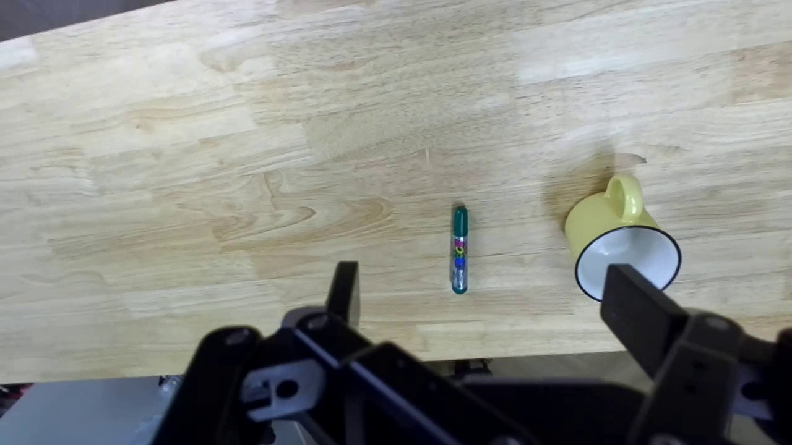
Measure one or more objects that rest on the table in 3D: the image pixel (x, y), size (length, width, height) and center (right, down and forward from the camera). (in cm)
green marker pen: [459, 277]; [11.2, 1.5, 2.0]; [7.6, 3.3, 54.4] cm

